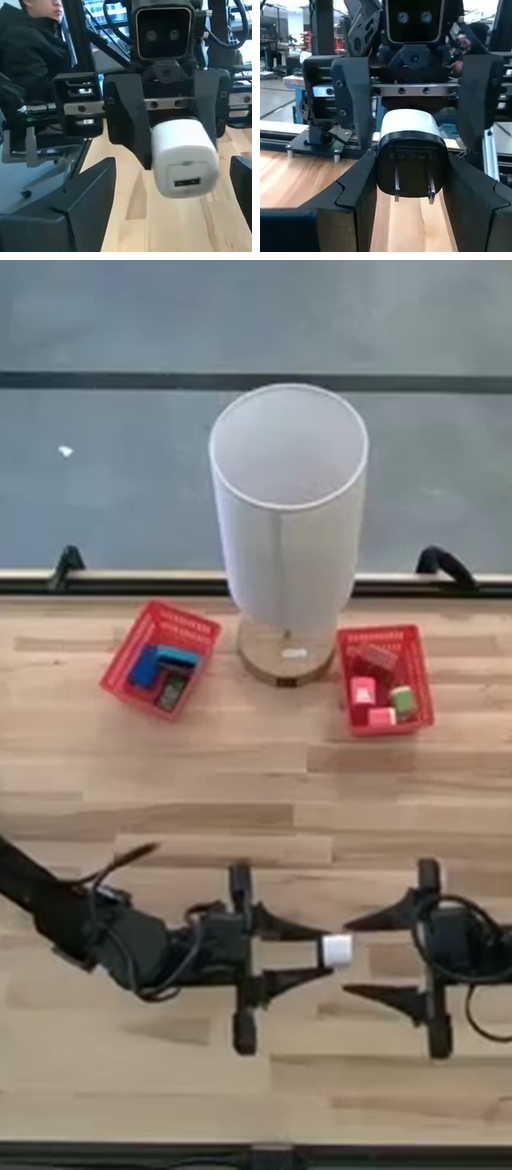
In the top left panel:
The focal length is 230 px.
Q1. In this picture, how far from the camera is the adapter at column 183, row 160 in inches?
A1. 4 inches

